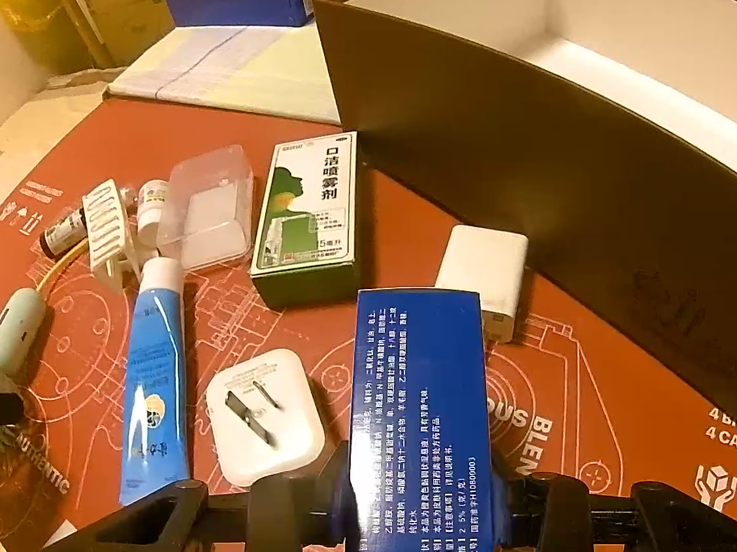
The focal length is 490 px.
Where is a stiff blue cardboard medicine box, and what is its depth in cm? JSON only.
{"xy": [420, 408], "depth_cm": 11.7}
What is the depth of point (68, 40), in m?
1.029
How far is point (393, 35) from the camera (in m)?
0.200
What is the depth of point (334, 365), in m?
0.242
